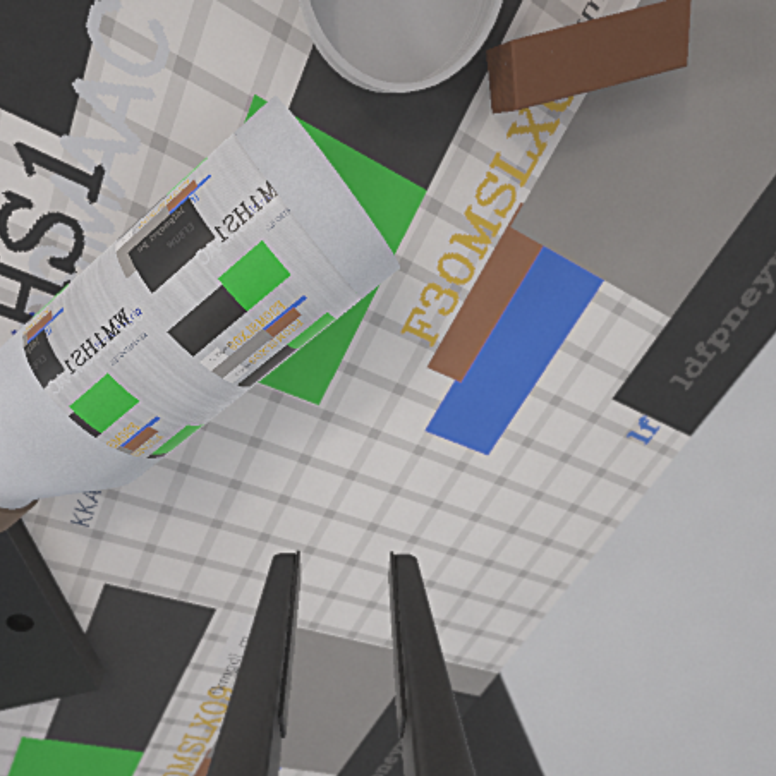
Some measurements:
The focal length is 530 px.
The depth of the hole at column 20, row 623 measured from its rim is 0.5 centimetres.
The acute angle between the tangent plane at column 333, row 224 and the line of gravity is 86°.
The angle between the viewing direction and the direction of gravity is 27°.
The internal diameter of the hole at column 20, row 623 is 1.2 centimetres.
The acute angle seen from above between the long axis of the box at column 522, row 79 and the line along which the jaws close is 14°.
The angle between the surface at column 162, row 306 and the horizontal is 20°.
